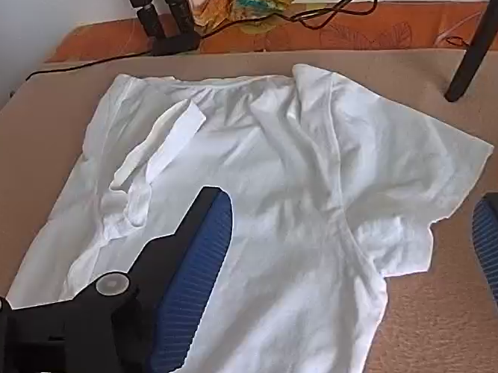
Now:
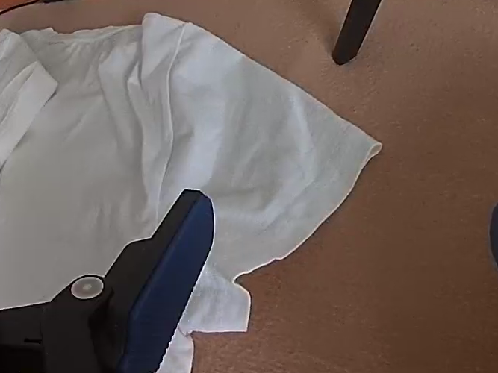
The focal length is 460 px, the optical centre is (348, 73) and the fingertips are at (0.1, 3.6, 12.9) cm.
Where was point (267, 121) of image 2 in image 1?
[412, 138]
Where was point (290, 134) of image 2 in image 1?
[432, 145]
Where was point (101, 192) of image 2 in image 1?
[277, 197]
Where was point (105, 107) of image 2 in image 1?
[263, 135]
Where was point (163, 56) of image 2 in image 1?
[319, 95]
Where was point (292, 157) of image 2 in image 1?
[438, 158]
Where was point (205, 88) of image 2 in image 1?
[358, 118]
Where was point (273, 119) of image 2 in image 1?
[417, 136]
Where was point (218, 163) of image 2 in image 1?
[379, 167]
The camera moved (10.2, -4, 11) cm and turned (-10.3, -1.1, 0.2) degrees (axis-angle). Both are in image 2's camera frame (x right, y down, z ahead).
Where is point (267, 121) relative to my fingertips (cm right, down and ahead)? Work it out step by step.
Same point in image 1: (412, 138)
Lens distortion: small
Corrected for the turn = (412, 138) rotated by (10.3, 1.1, -0.2) degrees = (421, 55)
Parallax in x = 421 − 267 = 154 px
Pixels from centre = 421 − 348 = 73 px
Depth = (focal length × move right − pixels from centre × move ahead) / parallax = (460 × 10.2 − 73 × 11) / 154 = (4692 − 803) / 154 = 3889 / 154 = 25.3 cm
Right of the camera = (x − centre x) × depth / focal length = (267 − 348) × 25.3 / 460 = -4.5 cm
Down from the camera = (y − centre y) × depth / focal length = (121 − 73) × 25.3 / 460 = 2.6 cm
From the fingertips = (right, down, depth) − fingertips = (-4.5, 2.6, 25.3) − (0.1, 3.6, 12.9) = (-4.6, -1.0, 12.4) cm
Would the fingertips close on that exact spot? no
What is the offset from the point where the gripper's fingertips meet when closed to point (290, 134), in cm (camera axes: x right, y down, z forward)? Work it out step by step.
Same point in image 1: (432, 145)
Lens distortion: small
Corrected for the turn = (432, 145) rotated by (10.3, 1.1, -0.2) degrees = (440, 62)
Parallax in x = 440 − 290 = 150 px
Pixels from centre = 440 − 348 = 92 px
Depth = (focal length × move right − pixels from centre × move ahead) / parallax = (460 × 10.2 − 92 × 11) / 150 = (4692 − 1012) / 150 = 3680 / 150 = 24.5 cm
Right of the camera = (x − centre x) × depth / focal length = (290 − 348) × 24.5 / 460 = -3.1 cm
Down from the camera = (y − centre y) × depth / focal length = (134 − 73) × 24.5 / 460 = 3.2 cm
From the fingertips = (right, down, depth) − fingertips = (-3.1, 3.2, 24.5) − (0.1, 3.6, 12.9) = (-3.2, -0.4, 11.6) cm
Would the fingertips close on that exact spot? no
